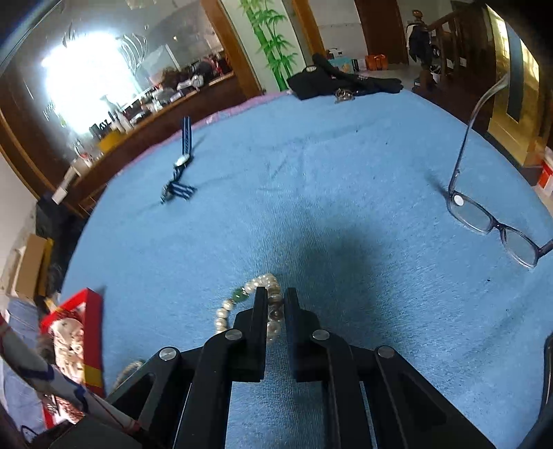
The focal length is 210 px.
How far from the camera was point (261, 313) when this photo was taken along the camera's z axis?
0.321 feet

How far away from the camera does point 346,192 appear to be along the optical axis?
204 millimetres

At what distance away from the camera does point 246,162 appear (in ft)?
0.970

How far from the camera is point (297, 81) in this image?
0.382 meters

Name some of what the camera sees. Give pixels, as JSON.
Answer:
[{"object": "pearl bracelet", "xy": [242, 301]}]

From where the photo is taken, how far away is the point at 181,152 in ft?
1.370

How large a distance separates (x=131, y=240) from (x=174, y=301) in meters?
0.170

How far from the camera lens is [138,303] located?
0.208m

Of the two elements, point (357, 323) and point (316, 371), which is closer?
point (316, 371)

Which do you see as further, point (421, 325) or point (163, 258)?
point (163, 258)

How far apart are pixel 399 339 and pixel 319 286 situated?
0.075 metres

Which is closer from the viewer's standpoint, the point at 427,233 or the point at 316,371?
the point at 316,371

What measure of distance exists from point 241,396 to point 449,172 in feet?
0.993

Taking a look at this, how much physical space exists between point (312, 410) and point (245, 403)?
1.94 inches

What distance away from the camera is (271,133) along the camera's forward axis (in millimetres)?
328

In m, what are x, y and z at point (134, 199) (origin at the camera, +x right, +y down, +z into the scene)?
(-0.291, -0.083, 0.373)

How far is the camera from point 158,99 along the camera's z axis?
0.571 metres

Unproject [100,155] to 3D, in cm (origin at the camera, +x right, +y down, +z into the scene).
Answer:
(-72.3, -34.9, 61.6)
